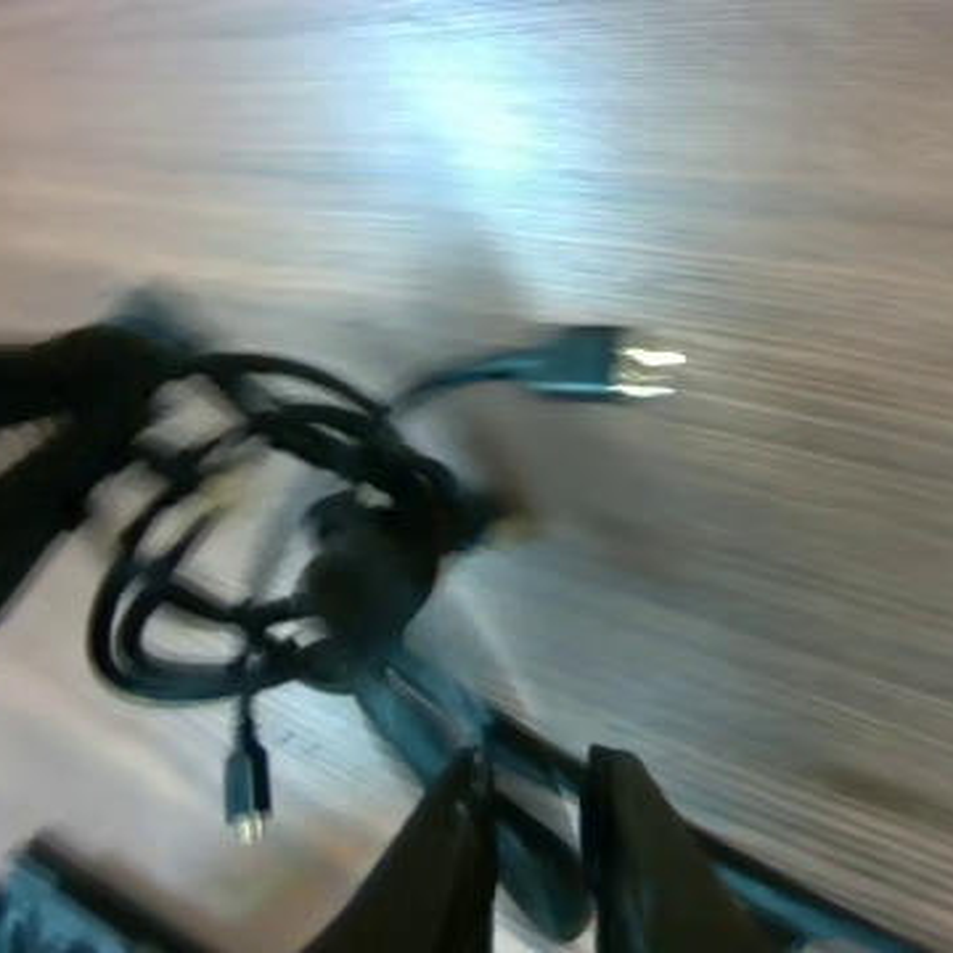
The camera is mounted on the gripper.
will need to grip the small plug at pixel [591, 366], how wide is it 25 millimetres.
